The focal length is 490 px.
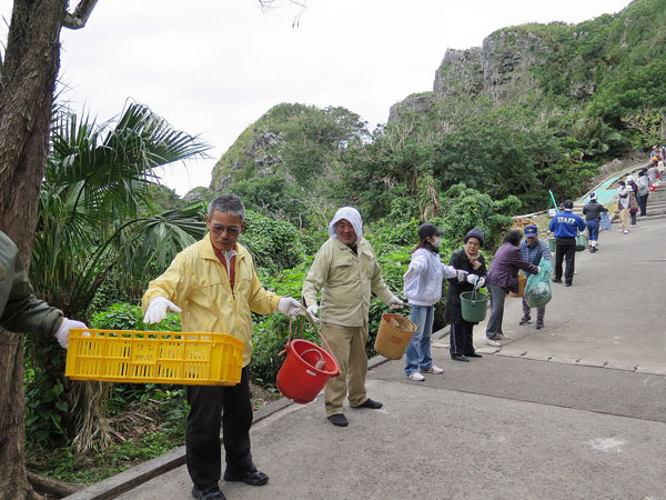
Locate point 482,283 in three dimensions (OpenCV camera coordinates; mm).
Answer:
(1807, 410, 5980)

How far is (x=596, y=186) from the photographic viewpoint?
27547 millimetres

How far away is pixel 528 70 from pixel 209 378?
195 feet

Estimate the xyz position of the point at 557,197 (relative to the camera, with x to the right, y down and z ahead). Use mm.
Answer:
(12547, -2943, 27578)

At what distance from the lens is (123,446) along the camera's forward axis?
4324 mm

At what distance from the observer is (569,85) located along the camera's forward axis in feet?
154

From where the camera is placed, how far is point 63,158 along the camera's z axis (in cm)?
414

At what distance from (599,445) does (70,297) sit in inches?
176

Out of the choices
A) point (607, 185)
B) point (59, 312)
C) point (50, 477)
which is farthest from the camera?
point (607, 185)

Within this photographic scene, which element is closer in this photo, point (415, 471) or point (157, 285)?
point (157, 285)

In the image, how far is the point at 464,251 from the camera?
6.26 meters

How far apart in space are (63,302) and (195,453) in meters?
2.14

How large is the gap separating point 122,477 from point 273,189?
28.2m

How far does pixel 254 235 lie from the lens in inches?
545

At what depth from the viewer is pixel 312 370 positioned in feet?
10.7

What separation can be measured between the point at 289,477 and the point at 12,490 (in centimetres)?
183

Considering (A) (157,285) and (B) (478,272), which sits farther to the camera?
(B) (478,272)

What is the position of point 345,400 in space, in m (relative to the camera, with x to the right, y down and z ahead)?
(0.13, 1.49, 4.88)

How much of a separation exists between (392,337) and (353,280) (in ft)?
2.69

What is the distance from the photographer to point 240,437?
3207 millimetres

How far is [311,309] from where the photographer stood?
3.95 metres

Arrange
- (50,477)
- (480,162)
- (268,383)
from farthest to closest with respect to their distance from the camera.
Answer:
(480,162) → (268,383) → (50,477)

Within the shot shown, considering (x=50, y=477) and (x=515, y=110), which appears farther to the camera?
(x=515, y=110)
